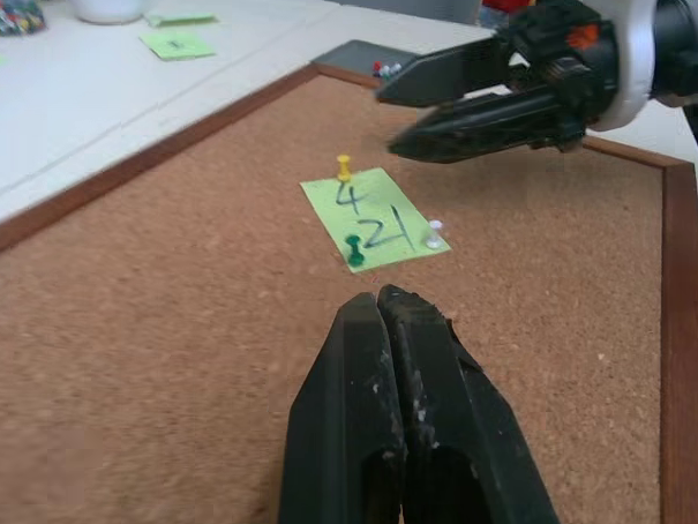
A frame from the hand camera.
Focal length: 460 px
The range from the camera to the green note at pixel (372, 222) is 226 millimeters.
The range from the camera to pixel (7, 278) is 183 millimeters.
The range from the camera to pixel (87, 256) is 195 millimeters.
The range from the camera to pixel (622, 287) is 201 millimeters.
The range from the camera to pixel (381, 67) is 406 millimeters.
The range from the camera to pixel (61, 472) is 128 millimeters.
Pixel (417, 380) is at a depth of 65 millimeters.
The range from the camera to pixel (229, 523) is 121 millimeters.
